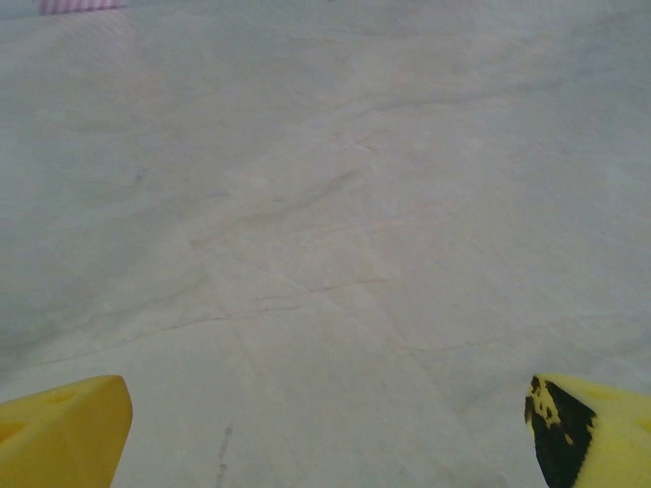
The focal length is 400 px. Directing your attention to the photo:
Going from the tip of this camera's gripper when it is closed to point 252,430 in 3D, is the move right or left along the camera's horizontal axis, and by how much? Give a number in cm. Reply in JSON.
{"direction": "left", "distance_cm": 2.6}

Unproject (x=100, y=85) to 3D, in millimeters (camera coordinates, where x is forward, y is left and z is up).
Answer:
(295, 164, 119)

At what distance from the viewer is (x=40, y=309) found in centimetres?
18.2

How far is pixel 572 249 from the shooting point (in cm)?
17.5

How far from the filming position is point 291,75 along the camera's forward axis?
27.9 centimetres

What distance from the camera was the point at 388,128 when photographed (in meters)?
0.235

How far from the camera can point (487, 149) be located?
21.7 centimetres

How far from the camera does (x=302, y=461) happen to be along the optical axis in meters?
0.135

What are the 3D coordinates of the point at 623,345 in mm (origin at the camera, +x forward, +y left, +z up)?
(149, -114, -38)

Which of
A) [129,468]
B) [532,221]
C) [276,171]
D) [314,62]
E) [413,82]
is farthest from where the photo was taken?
[314,62]

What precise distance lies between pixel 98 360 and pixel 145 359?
2.1 cm

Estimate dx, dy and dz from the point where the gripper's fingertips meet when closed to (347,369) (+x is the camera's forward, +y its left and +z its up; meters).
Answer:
(0.060, -0.009, -0.012)

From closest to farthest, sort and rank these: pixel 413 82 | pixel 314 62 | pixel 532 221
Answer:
pixel 532 221
pixel 413 82
pixel 314 62

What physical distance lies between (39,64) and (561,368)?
1.354ft

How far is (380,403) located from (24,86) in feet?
1.133

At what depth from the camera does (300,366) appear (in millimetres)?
155

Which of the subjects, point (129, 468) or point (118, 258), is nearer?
point (129, 468)

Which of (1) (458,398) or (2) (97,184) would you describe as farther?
(2) (97,184)

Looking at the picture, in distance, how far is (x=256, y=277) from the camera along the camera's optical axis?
0.596 ft

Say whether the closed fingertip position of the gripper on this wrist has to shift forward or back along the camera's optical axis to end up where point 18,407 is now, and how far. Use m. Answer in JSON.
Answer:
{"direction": "back", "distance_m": 0.019}

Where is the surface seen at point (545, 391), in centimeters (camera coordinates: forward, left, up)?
(8.5, -4.8, -3.2)

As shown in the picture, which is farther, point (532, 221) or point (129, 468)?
point (532, 221)

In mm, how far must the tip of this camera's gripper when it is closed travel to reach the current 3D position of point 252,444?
64

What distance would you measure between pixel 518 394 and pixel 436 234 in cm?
7.6

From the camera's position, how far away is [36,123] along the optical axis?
0.273 meters

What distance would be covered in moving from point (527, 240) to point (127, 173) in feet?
0.711

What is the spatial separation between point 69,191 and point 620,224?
286 mm
